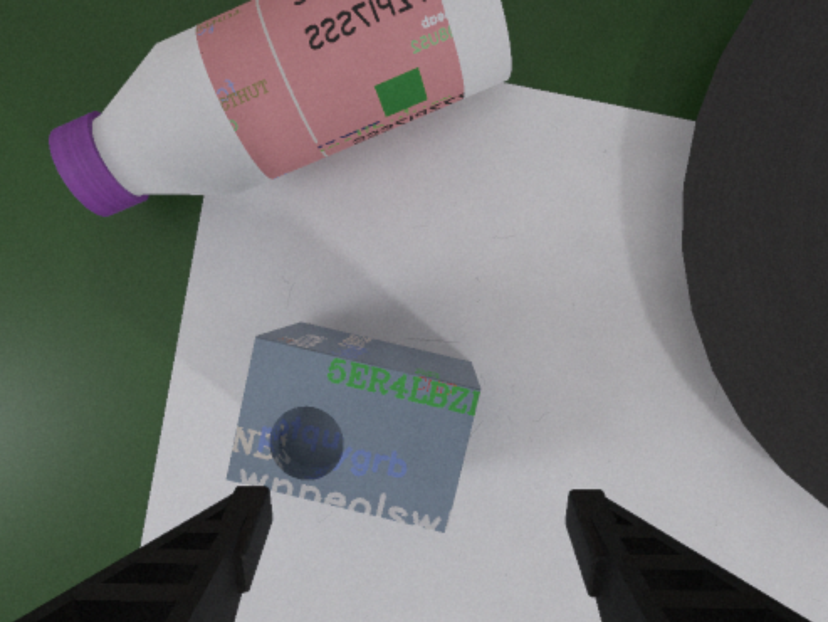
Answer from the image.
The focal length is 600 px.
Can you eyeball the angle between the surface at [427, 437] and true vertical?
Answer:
90 deg.
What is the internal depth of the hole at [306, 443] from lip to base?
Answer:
1 cm.
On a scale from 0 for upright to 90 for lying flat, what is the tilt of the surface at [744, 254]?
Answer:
80 deg.
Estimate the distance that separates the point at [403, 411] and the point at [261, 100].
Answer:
9 cm.
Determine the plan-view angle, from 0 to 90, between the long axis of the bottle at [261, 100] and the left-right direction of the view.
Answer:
22 deg.
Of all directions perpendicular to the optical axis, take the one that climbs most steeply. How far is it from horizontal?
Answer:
4 deg.
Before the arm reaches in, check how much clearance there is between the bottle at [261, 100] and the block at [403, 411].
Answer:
5 cm.
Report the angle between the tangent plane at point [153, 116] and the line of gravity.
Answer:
67 deg.
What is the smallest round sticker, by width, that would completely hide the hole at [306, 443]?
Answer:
2 cm.
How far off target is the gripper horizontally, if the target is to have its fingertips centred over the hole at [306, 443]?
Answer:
3 cm.
